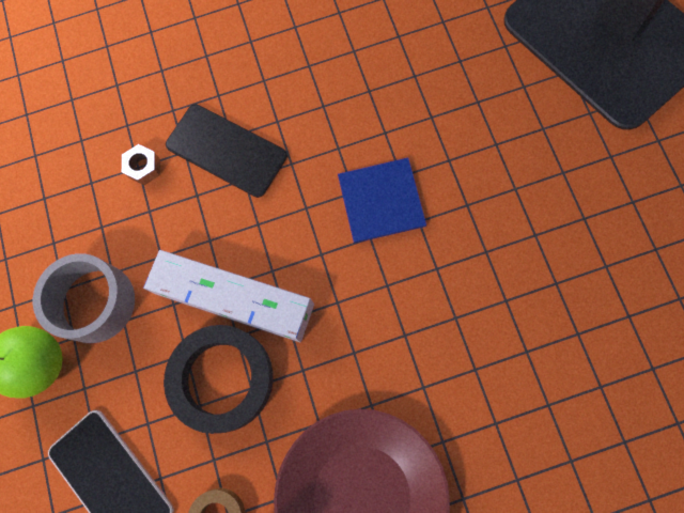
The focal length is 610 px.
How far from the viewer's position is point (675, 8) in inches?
29.25

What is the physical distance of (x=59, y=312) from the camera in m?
0.705

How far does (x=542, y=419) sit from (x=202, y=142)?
50.5 centimetres

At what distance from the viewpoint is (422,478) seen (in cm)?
63.0

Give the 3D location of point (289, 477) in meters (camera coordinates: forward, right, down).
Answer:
(0.633, -0.055, 0.228)

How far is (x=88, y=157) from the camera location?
0.764 m

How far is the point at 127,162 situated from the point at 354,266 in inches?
11.75

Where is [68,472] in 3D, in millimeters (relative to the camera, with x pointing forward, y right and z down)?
(663, -293, 232)

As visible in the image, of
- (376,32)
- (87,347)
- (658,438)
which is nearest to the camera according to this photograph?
(658,438)

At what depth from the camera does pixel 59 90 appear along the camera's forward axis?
31.14 inches

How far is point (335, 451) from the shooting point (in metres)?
0.649

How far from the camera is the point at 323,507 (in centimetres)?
63.8

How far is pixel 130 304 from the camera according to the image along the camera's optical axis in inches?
27.67

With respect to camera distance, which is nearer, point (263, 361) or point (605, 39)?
point (263, 361)

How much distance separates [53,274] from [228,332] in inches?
8.04

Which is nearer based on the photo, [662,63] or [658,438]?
[658,438]

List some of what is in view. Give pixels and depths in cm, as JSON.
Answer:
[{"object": "box", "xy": [230, 295], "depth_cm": 66.7}, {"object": "nut", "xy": [135, 158], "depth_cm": 74.7}, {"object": "phone", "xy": [227, 150], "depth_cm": 74.3}]

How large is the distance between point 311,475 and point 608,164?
0.488 metres
